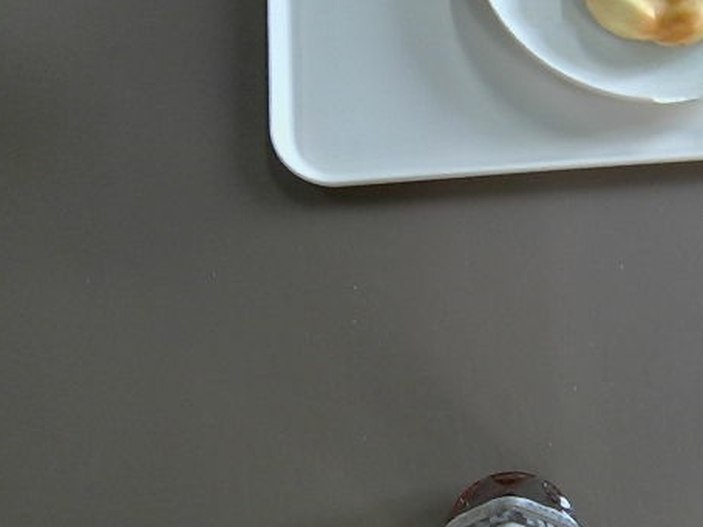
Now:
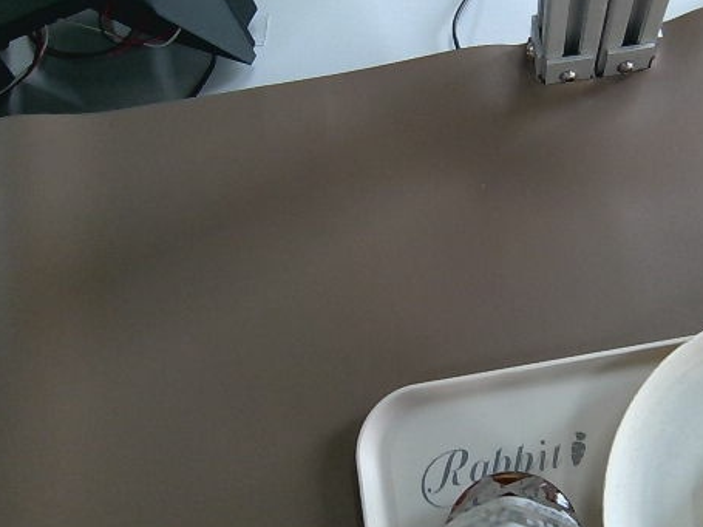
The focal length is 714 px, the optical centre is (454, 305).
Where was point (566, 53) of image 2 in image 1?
out of view
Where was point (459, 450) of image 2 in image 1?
out of view
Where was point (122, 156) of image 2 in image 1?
out of view
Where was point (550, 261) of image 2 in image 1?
out of view
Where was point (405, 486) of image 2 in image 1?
out of view
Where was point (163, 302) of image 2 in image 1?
out of view
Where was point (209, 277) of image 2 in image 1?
out of view
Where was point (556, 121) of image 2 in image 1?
out of view
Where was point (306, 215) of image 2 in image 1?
out of view
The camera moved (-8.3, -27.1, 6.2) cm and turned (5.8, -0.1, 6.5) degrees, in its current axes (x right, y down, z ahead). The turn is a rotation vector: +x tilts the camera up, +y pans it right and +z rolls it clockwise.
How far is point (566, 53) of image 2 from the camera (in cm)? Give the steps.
Match in image 1: out of view, so can't triangulate
Depth ≈ 39.7 cm
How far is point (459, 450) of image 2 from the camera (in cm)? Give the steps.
Match in image 1: out of view, so can't triangulate
Depth ≈ 37.1 cm
